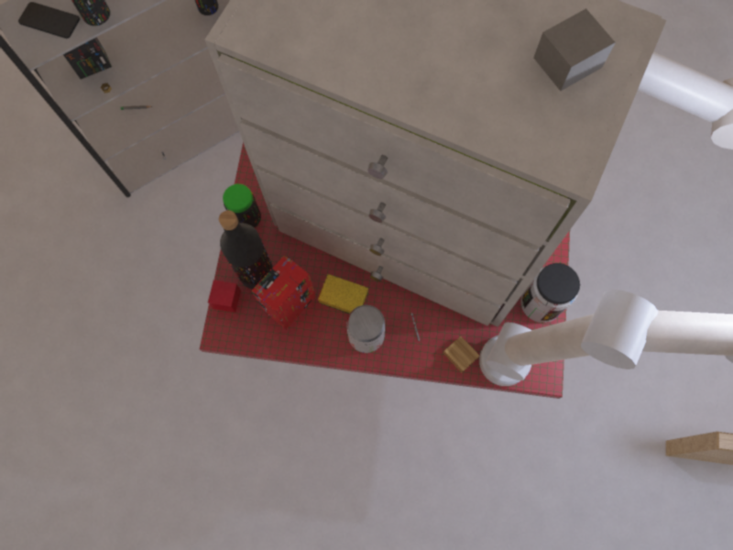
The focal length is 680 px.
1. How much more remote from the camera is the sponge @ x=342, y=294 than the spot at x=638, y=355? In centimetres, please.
50 centimeters
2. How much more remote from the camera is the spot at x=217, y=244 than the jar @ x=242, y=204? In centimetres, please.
104 centimeters
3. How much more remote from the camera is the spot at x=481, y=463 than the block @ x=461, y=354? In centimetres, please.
81 centimeters
